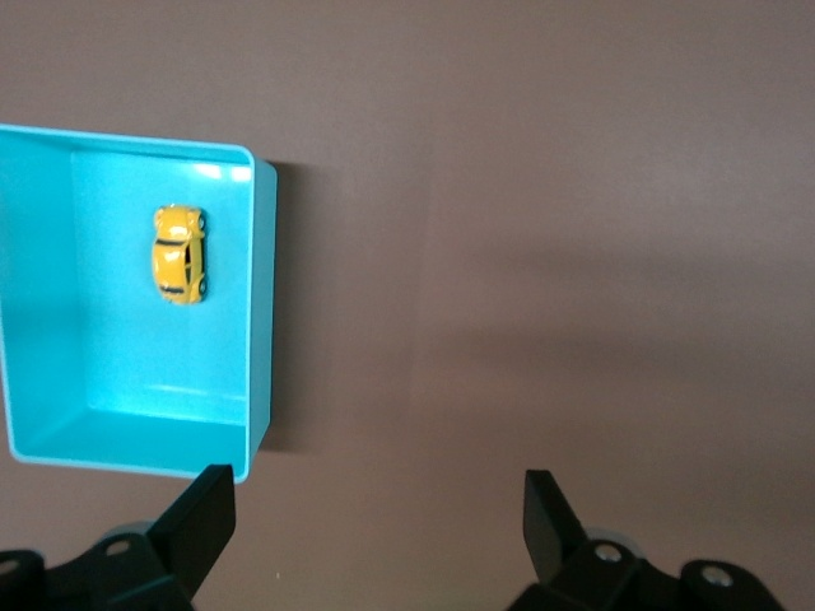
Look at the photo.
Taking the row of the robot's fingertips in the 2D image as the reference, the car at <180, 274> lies above it.
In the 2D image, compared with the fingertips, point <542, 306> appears higher.
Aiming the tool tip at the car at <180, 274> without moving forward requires 0.23 m left and 0.07 m up.
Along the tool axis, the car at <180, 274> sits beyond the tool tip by 0.35 m.
